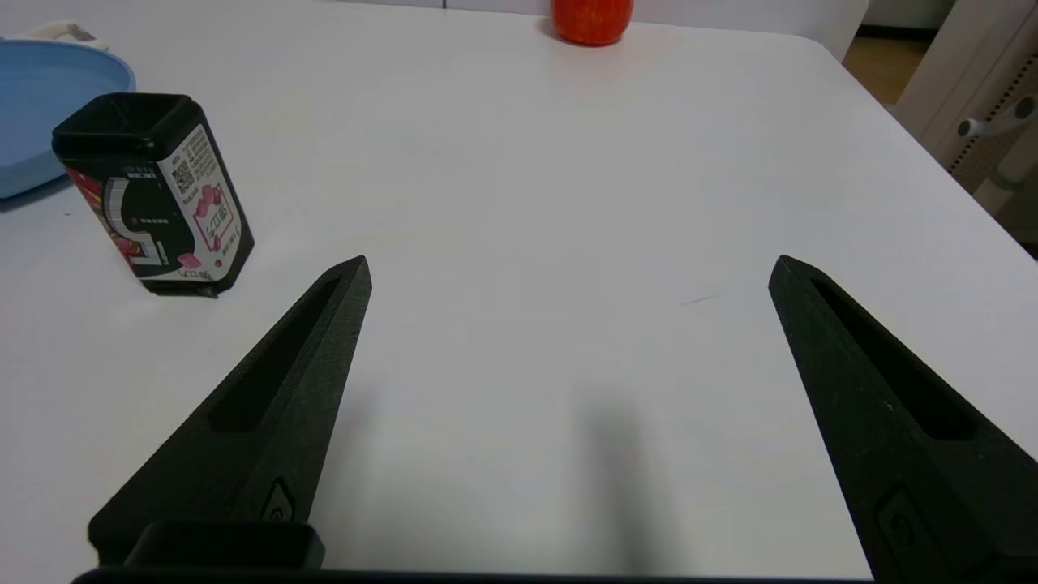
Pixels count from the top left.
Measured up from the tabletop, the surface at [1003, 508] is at 12.5 centimeters.
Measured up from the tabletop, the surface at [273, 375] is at 11.2 centimeters.
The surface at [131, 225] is 4.1 centimeters above the tabletop.
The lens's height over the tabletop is 18.3 centimeters.
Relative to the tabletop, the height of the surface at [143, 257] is 2.4 centimeters.
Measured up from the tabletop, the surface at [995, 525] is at 12.4 centimeters.
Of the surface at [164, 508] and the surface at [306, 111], the surface at [306, 111] is lower.
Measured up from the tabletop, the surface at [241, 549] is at 12.4 centimeters.
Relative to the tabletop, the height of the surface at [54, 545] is 0.0 centimeters.
